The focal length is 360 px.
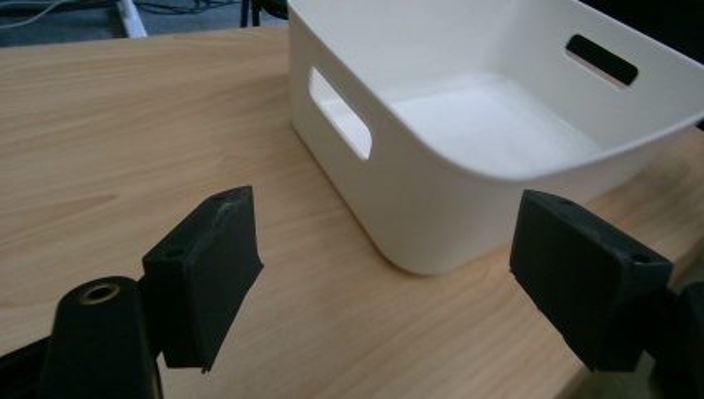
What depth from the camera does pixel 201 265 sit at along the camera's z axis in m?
0.07

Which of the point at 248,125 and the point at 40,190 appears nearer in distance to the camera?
the point at 40,190

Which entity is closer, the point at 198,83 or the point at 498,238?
the point at 498,238

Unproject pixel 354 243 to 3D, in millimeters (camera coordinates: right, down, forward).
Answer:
(1, 27, 224)

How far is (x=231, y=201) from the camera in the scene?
0.09 m

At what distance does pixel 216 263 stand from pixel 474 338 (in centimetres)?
16.6

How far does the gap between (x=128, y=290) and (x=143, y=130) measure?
0.23 metres

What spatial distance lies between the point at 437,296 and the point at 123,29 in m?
1.78

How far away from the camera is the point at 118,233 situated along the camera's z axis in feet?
0.66

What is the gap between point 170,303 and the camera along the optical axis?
2.61 inches

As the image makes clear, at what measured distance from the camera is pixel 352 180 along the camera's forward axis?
216 millimetres

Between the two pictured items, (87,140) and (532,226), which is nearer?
(532,226)

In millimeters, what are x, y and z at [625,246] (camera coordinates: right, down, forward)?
(53, 9, 69)

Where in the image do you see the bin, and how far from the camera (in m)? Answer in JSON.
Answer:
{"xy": [465, 125], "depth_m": 0.331}

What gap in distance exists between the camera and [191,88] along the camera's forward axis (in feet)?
0.98

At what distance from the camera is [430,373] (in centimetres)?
18.0

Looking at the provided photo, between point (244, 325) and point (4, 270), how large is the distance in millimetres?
123

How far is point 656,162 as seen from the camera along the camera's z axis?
34.6cm
